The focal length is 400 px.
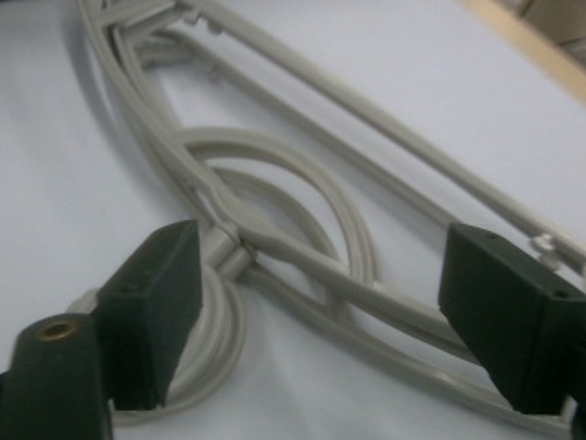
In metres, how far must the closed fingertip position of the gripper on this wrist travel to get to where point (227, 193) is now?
0.083

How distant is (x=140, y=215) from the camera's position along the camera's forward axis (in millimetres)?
202

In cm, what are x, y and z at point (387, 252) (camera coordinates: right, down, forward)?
(5.1, 1.7, 21.6)

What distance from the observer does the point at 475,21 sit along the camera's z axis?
1.244 feet

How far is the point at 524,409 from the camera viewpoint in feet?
0.246

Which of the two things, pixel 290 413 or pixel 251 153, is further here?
pixel 251 153

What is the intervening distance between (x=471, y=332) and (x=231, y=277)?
109 millimetres

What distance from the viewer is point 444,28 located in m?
0.361

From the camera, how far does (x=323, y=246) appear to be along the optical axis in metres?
0.203

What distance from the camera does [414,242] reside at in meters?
0.222

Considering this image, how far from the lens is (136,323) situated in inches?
2.64

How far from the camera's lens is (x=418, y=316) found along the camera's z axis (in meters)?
0.166

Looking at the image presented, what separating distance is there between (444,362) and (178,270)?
151 millimetres

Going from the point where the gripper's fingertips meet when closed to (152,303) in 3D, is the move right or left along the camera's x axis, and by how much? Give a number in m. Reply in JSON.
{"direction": "left", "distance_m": 0.031}

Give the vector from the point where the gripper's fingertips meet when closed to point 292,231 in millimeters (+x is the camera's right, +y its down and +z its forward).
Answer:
(-7, -2, 98)

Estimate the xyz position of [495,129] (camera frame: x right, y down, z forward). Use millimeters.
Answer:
(147, -66, 292)

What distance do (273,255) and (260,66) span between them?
166mm

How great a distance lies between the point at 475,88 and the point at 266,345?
26.3cm

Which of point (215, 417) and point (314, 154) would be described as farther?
point (314, 154)

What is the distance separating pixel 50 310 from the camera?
168 millimetres

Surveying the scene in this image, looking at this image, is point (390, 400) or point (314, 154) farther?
point (314, 154)

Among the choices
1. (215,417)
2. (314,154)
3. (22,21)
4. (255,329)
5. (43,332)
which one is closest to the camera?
(43,332)

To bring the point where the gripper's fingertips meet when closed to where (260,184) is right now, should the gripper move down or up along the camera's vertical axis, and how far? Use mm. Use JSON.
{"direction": "up", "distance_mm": 28}

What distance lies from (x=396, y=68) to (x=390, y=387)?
239mm

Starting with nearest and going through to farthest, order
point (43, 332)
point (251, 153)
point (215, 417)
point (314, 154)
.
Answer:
point (43, 332)
point (215, 417)
point (251, 153)
point (314, 154)

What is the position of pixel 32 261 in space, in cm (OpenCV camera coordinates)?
(-12.0, 1.9, 17.9)

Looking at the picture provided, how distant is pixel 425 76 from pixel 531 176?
0.362 ft
